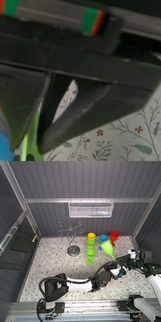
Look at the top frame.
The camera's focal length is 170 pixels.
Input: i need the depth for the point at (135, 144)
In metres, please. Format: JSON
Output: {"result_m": 0.372}
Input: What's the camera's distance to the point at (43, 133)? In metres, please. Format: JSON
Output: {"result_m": 0.111}
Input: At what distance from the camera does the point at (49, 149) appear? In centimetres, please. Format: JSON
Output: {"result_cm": 10.5}
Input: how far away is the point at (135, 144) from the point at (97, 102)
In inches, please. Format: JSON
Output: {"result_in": 13.0}
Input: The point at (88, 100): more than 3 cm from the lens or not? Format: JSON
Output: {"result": true}
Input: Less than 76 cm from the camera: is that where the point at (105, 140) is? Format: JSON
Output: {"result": true}
